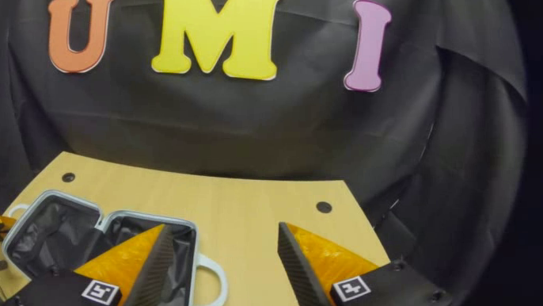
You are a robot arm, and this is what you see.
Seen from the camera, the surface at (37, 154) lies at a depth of 30.4 inches.
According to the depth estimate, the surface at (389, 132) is 34.4 inches from the camera.
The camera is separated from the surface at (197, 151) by 30.8 inches.
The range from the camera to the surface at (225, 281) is 17.3 inches.
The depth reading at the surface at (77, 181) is 24.5 inches.
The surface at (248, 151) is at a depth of 31.6 inches.
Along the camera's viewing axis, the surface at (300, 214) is 29.4 inches out.
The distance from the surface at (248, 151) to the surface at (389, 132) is 21.3 inches.
